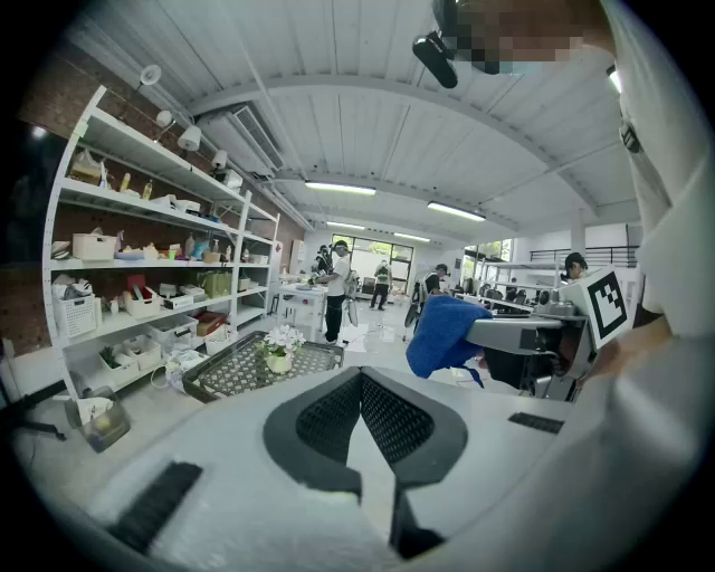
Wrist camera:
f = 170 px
Q1. Which of the two, the point at [249, 324] or the point at [394, 153], is further from the camera?
[A] the point at [394, 153] [B] the point at [249, 324]
A1. [B]

Q2. Which of the two, the point at [237, 161] or the point at [440, 202], is further from the camera?
[A] the point at [237, 161] [B] the point at [440, 202]
A2. [B]

Q3. Which of the two, the point at [425, 283] or the point at [358, 130], is further from the camera?
[A] the point at [425, 283] [B] the point at [358, 130]
A3. [A]

Q4. Checking: how far is the point at [237, 161] from the point at [425, 283]?
[A] 11.7 ft [B] 5.4 ft [C] 2.5 ft [D] 25.4 ft
A4. [A]

